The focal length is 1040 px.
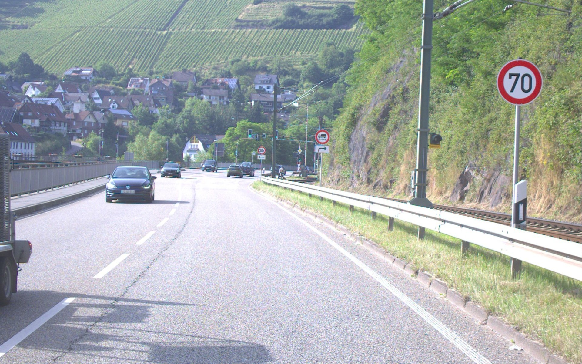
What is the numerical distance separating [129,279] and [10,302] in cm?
284

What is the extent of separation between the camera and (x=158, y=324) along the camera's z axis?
32.3 feet

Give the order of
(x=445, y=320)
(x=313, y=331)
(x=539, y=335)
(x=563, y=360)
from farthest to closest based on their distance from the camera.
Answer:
(x=445, y=320), (x=313, y=331), (x=539, y=335), (x=563, y=360)

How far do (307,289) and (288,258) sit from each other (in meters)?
4.36

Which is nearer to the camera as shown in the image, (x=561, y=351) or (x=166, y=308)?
(x=561, y=351)

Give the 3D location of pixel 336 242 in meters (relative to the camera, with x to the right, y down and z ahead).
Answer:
(0.92, 1.24, 20.20)

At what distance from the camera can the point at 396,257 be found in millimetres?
16349

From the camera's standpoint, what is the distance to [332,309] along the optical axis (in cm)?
1101

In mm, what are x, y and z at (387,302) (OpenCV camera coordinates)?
(1090, 1364, 11481)

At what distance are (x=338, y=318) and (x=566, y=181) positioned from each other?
28.6m

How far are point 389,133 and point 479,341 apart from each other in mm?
59585

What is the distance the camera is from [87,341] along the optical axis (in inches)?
354

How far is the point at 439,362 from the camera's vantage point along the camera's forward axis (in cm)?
799

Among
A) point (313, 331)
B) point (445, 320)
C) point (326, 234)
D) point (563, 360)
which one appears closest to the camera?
point (563, 360)

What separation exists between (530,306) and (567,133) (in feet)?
97.8

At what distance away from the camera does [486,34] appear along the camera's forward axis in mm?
52076

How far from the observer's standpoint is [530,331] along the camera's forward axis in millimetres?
8611

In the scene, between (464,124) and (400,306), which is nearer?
(400,306)

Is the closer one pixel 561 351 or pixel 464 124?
pixel 561 351

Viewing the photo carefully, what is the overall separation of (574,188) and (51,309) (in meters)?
28.6

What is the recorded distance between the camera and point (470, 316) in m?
10.5

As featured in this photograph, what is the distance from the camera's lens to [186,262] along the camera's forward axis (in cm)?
1608

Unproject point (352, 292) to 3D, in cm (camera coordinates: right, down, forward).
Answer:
(76, 136, 1251)
